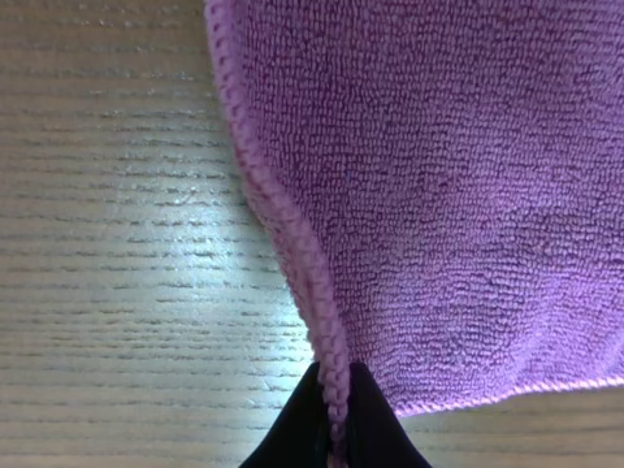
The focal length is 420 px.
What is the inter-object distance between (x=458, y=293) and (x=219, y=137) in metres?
0.073

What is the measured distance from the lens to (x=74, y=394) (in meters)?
0.128

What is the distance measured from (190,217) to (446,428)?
0.101m

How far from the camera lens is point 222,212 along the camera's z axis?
10.4cm

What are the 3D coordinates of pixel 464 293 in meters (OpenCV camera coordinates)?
(0.041, 0.016, 0.112)

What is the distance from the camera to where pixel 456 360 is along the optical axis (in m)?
0.118

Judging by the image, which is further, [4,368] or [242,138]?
[4,368]

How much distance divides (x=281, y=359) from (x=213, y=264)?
3.5 centimetres

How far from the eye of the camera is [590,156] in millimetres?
101

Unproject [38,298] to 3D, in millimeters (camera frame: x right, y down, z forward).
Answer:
(-72, 17, 115)

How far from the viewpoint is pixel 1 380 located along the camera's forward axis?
0.414ft

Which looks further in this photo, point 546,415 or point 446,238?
point 546,415

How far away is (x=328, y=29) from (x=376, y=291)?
63 millimetres

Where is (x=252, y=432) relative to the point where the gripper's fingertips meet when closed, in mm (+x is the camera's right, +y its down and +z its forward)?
(-23, 28, 38)

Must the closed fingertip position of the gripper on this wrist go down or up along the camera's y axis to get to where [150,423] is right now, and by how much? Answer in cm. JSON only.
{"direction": "down", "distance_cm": 2.4}

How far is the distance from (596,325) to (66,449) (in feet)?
0.543

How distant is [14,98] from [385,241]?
0.090m

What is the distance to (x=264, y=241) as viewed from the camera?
0.351 feet

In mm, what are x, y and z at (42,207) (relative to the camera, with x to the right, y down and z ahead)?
(-65, -6, 104)

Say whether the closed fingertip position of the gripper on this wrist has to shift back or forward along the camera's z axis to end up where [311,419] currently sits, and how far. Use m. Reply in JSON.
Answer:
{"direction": "back", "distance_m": 0.028}

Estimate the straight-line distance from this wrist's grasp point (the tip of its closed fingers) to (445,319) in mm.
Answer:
39

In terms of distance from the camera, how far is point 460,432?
132mm

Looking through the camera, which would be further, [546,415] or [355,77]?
[546,415]

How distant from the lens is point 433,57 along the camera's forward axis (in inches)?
3.67

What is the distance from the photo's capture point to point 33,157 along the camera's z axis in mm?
100
